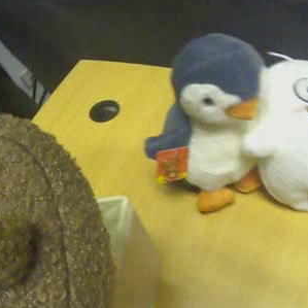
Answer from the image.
Which has the lower depth value, the brown fuzzy shoe seen at column 9, row 269 or the spot at pixel column 274, row 186? Return JSON.
Answer:
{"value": "brown fuzzy shoe seen at column 9, row 269"}
between the penguin plush seen at column 210, row 120 and the spot at pixel column 192, row 173 which is further from camera
Return JSON.
Answer:
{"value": "spot at pixel column 192, row 173"}
Has the pale translucent storage box seen at column 136, row 269 got more than 70 cm of space between it and the camera? Return JSON.
Answer:
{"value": false}
